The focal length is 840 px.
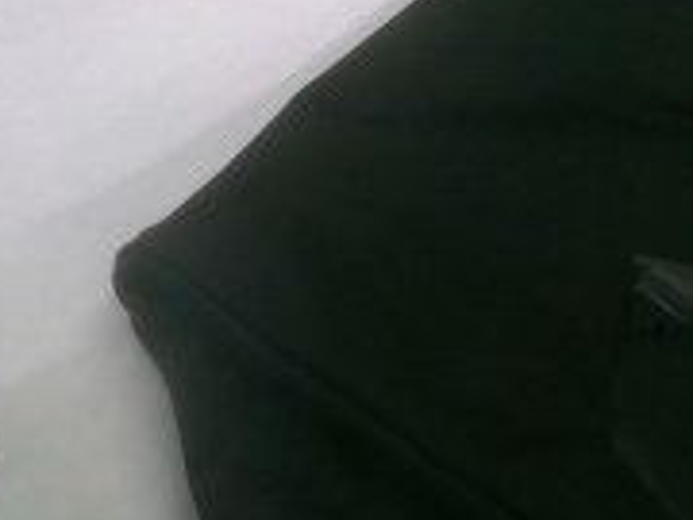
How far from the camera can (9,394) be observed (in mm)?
132

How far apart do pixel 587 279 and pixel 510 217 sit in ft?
0.058

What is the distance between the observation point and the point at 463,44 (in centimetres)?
16.9

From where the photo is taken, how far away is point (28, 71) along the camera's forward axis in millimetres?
146

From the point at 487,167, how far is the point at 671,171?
0.040 metres

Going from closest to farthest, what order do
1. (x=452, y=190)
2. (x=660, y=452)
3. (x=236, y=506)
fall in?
(x=660, y=452), (x=236, y=506), (x=452, y=190)

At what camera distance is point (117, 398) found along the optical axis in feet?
0.450

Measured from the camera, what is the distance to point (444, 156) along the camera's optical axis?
0.522ft

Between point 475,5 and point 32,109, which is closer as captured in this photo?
point 32,109

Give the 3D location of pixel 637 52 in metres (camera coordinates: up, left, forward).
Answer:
(0.042, -0.057, 0.179)

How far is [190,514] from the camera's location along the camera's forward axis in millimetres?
136

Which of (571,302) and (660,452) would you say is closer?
(660,452)

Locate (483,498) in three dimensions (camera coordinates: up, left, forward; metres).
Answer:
(-0.036, -0.020, 0.130)

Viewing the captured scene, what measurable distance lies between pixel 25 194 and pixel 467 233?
7.9cm

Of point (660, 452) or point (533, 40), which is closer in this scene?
point (660, 452)

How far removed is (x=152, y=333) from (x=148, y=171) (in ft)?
0.098

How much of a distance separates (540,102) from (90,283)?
9.3 centimetres

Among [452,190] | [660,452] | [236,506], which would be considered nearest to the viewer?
[660,452]

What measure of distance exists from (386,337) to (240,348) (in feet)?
0.082

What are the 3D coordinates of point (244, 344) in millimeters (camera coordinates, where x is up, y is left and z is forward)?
(-13, 16, 130)

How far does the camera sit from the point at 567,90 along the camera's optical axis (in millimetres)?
172

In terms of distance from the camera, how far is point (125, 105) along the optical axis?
0.150 m

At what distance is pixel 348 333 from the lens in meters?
0.137
